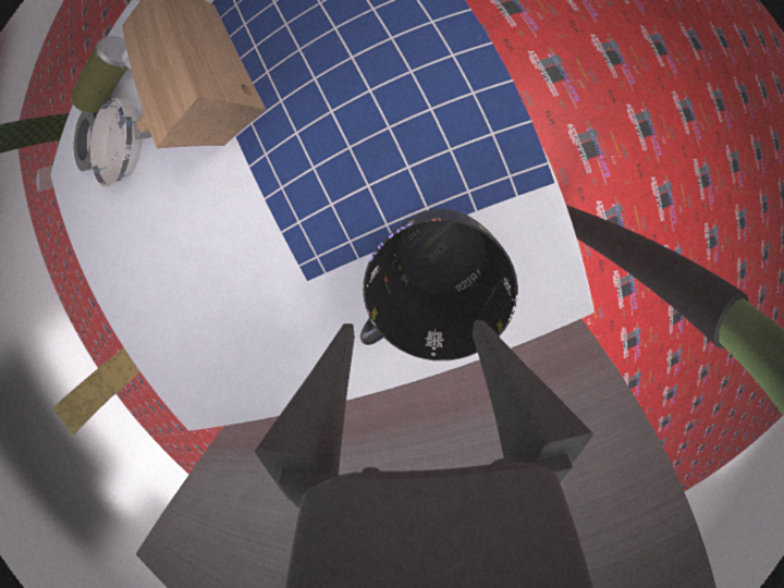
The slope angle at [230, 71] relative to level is 90 degrees.
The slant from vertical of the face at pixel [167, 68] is 90 degrees.
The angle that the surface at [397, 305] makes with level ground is 86 degrees.
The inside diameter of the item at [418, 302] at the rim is 4 inches.
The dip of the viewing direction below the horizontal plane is 64 degrees.
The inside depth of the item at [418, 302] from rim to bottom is 4 inches.
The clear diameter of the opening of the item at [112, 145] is 5 inches.
